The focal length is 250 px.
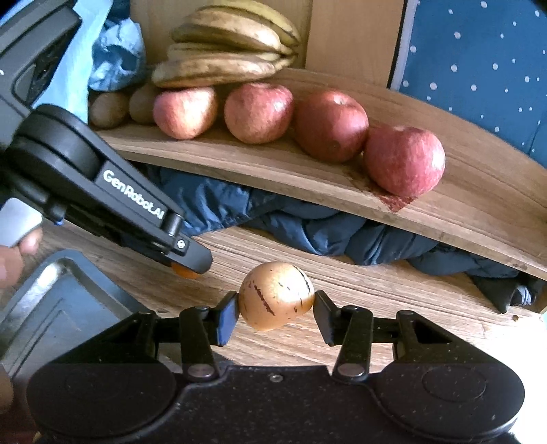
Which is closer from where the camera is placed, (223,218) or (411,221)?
(411,221)

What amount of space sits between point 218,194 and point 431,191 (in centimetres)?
19.6

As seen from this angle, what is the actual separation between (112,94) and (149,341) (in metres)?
0.321

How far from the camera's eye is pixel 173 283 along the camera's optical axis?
199 mm

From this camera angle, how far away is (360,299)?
0.664 ft

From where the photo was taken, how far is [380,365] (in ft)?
0.511

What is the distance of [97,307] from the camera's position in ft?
0.553

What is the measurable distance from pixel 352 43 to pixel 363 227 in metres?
0.183

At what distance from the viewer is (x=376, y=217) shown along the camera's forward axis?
0.615 feet

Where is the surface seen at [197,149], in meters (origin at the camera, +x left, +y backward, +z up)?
(0.075, -0.223, 0.081)

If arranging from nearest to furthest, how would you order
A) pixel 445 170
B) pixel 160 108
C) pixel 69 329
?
pixel 69 329, pixel 160 108, pixel 445 170

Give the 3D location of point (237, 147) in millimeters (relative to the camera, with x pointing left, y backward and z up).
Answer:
(37, -228, 83)

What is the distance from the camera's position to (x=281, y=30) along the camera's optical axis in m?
0.182

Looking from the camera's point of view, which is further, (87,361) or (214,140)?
(214,140)

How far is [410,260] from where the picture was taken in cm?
22.6

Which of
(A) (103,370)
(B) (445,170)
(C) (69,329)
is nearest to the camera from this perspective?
(A) (103,370)

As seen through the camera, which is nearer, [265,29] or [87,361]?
[87,361]

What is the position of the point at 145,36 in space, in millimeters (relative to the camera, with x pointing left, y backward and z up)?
(177, -229, 267)

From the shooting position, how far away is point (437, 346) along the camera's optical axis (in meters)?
0.060

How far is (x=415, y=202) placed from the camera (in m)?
0.192

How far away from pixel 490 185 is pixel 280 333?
0.915ft

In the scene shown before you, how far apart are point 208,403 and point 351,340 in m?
0.046
